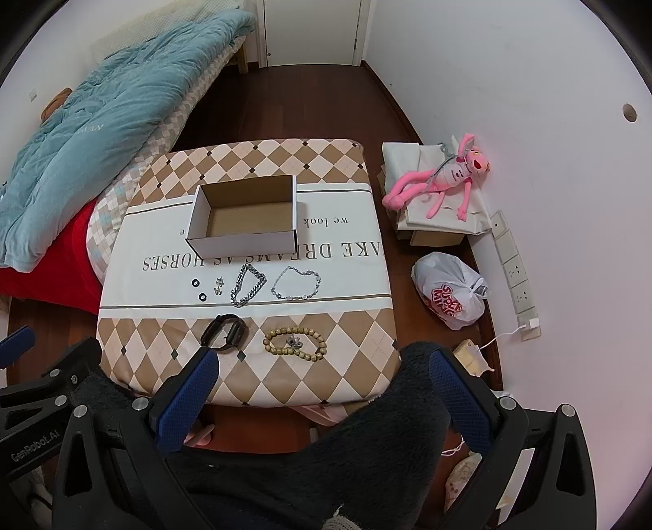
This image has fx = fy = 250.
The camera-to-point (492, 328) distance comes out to 77.2 cm.
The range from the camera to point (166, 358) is 34.2 cm.
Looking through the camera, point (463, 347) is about 74.0 cm away.
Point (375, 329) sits 38.7 cm from the camera.
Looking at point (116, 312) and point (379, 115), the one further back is point (379, 115).
